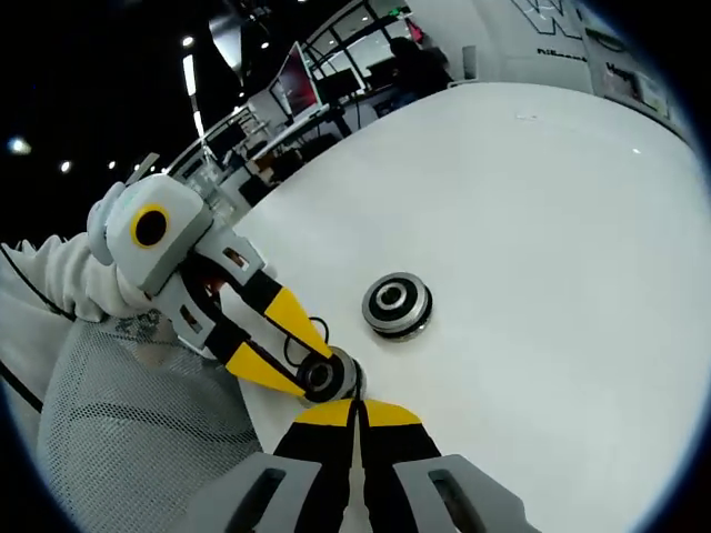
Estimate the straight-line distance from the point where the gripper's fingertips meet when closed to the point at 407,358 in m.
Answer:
0.03

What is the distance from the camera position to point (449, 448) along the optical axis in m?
0.09

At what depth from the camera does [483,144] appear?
25.0cm

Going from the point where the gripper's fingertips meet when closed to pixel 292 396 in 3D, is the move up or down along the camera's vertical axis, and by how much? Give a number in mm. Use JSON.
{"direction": "down", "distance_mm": 20}

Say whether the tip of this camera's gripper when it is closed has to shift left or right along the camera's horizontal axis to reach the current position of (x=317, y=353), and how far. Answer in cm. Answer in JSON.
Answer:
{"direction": "left", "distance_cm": 2.9}

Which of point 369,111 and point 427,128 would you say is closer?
point 427,128

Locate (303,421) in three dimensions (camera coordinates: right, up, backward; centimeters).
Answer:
(-2.1, -5.2, -7.7)

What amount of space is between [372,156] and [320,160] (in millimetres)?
204

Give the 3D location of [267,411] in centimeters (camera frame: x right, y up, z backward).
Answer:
(-7.0, -9.8, -15.1)

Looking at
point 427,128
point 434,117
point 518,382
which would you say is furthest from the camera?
point 434,117

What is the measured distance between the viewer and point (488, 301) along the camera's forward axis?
130 millimetres

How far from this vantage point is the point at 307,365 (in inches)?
5.50

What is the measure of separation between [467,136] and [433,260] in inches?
10.65

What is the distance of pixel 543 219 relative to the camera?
0.14m

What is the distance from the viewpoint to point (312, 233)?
283 millimetres

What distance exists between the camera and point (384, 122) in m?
0.54

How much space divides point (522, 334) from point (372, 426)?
0.315ft

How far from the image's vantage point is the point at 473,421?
0.306 feet

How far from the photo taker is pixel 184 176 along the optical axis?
12.733 feet

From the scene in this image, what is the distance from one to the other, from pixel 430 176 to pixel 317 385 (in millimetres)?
251

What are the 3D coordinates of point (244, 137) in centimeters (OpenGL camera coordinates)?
(-171.0, 221.4, -274.0)

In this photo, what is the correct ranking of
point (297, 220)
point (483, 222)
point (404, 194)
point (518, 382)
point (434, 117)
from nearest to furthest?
point (518, 382)
point (483, 222)
point (404, 194)
point (297, 220)
point (434, 117)

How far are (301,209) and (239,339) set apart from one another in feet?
0.90

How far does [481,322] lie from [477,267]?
4.4 centimetres

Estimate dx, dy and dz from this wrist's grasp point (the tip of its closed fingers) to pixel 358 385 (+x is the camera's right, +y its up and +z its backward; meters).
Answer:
(-0.004, 0.003, -0.001)

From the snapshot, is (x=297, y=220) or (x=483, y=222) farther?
(x=297, y=220)

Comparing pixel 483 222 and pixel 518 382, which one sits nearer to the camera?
pixel 518 382
